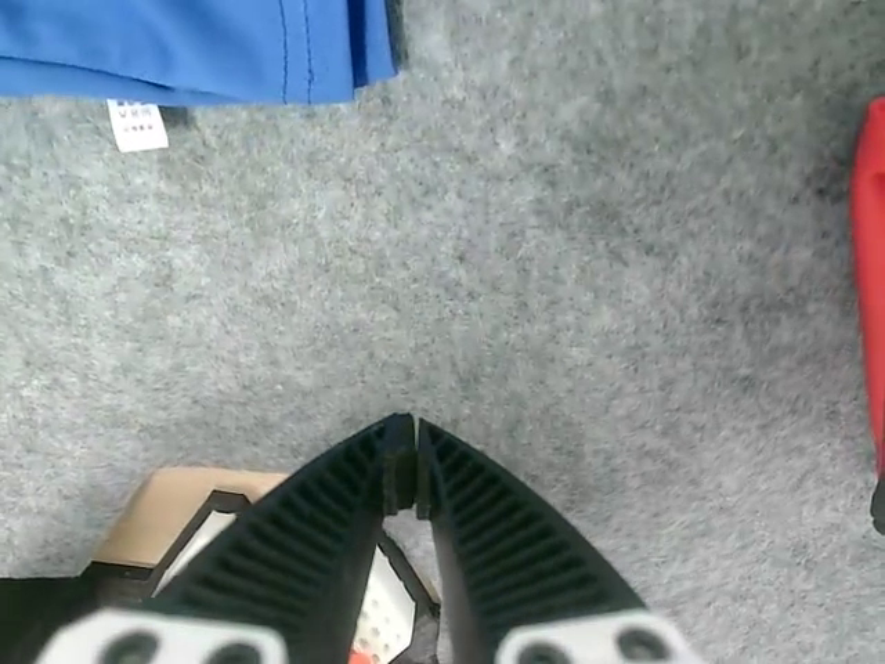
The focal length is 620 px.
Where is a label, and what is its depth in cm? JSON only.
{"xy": [133, 123], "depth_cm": 18.3}
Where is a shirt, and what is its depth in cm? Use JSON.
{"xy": [209, 42], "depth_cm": 16.1}
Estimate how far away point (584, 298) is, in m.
0.19
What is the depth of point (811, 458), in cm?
21.8
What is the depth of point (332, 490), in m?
0.11
